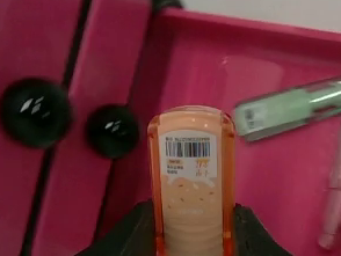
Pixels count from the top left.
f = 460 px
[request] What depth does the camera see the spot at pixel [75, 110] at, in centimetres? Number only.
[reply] 23.0
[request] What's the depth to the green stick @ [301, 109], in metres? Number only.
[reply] 0.275
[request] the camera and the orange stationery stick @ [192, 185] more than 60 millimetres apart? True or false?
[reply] true
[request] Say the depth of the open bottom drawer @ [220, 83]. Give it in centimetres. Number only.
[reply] 30.9
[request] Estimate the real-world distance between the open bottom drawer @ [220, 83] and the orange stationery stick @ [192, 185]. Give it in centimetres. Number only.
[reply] 18.6
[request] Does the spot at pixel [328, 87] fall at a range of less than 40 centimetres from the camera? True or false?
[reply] true
